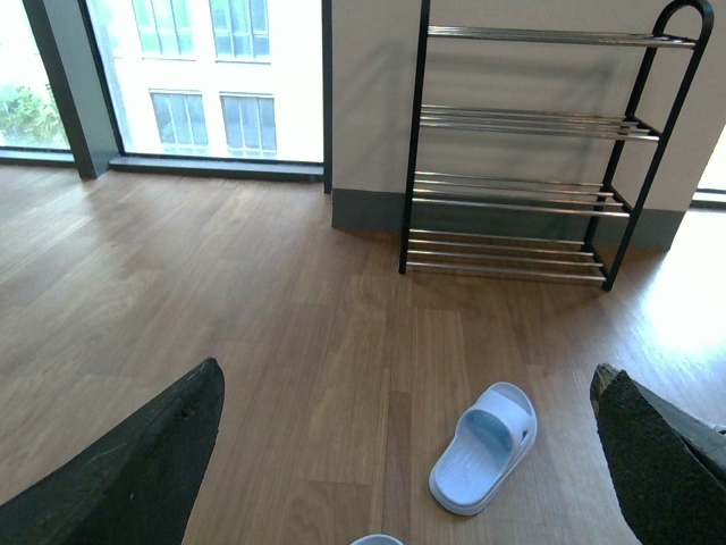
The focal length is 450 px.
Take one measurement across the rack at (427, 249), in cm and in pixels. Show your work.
Real size ≈ 48.9 cm
Opposite edges: (412, 125), (666, 146)
Apparent size = √((666 − 412)² + (146 − 125)²) = 255 px
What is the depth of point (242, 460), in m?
0.666
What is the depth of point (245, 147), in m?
1.776
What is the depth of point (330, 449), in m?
0.684
